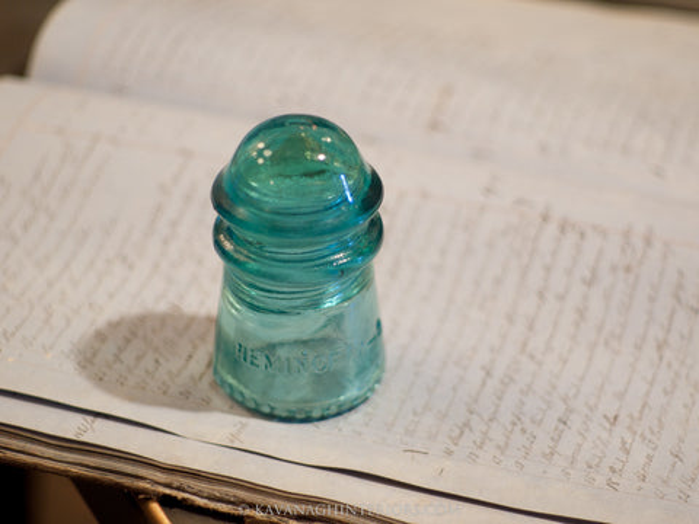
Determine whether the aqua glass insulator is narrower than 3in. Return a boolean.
True
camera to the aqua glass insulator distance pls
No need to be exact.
The depth is 16in.
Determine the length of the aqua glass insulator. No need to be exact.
Probably 4in.
